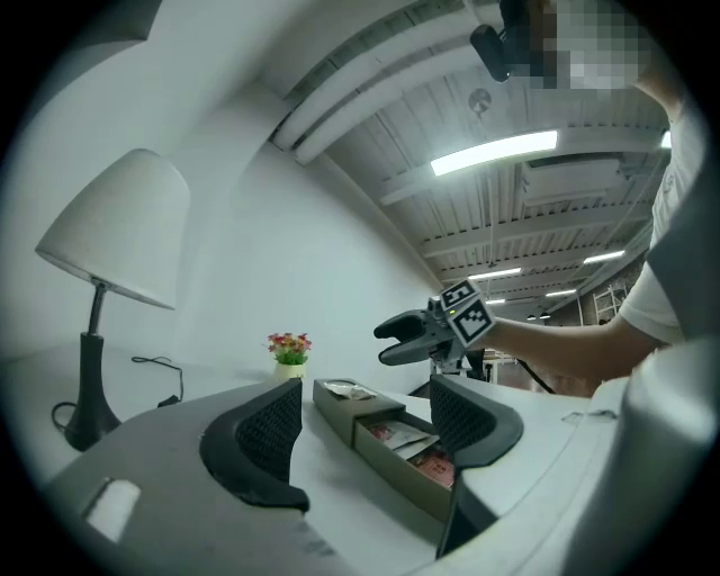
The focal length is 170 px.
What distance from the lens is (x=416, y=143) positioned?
1532 mm

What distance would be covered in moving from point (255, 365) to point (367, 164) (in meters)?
2.391

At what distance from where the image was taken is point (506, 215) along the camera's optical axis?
2.338 metres

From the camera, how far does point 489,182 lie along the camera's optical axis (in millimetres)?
1615

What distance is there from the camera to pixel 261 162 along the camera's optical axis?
1.012 meters

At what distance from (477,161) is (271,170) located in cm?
173.2

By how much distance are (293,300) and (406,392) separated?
2.353 meters

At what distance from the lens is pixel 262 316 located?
981 millimetres

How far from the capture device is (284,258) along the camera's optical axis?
114.7 centimetres

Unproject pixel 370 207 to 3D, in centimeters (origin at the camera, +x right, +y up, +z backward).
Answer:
(10.7, 110.7, -216.0)

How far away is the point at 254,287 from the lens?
0.961 m

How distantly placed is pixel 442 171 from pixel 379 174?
100.6cm

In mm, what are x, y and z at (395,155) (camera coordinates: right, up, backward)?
(397, 1628, -1733)

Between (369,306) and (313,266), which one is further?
(369,306)

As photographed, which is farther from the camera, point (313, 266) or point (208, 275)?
point (313, 266)

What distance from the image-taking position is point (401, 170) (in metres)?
1.928

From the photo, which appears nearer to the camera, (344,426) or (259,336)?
(344,426)

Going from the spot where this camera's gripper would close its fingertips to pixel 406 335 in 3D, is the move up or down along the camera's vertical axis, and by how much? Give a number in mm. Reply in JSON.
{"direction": "down", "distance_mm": 36}

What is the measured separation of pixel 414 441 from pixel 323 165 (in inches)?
82.89

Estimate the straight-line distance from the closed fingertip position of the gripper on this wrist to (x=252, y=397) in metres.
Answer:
0.077

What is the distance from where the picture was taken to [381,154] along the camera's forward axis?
1.734 metres

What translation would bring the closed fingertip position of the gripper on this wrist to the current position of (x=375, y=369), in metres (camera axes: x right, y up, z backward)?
(0.136, -0.884, -1.754)

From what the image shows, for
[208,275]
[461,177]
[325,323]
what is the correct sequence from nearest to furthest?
[208,275] < [325,323] < [461,177]

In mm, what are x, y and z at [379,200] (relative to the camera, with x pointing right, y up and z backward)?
(234, 1229, -2188)

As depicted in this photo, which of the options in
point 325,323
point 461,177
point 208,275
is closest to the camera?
point 208,275

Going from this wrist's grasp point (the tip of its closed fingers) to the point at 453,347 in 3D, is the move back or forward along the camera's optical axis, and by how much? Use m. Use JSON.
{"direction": "forward", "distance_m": 0.119}

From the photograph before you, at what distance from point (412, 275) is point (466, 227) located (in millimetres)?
1449
